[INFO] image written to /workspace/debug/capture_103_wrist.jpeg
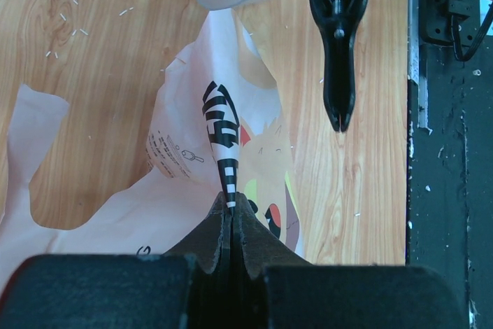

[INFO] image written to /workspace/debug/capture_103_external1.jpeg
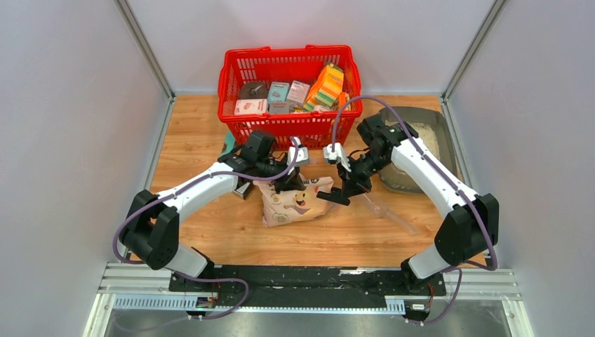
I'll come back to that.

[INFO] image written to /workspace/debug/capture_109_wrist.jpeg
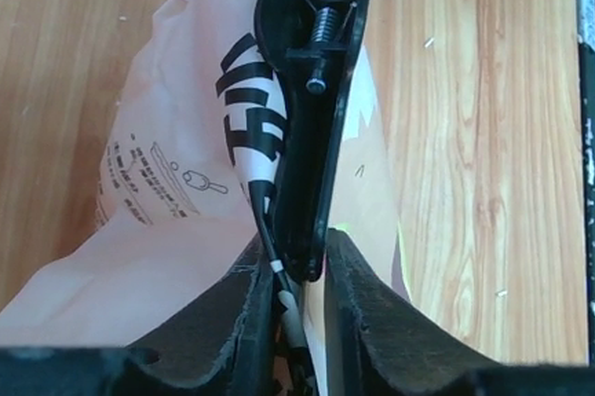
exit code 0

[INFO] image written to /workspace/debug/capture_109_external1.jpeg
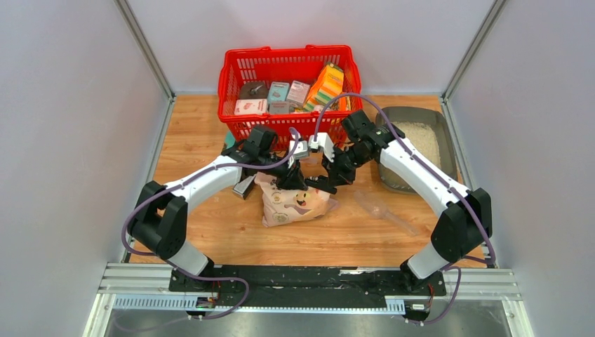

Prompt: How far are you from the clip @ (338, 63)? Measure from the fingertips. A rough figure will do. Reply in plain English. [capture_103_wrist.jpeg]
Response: From the end effector fingertips to the clip @ (338, 63) it is 8 centimeters.

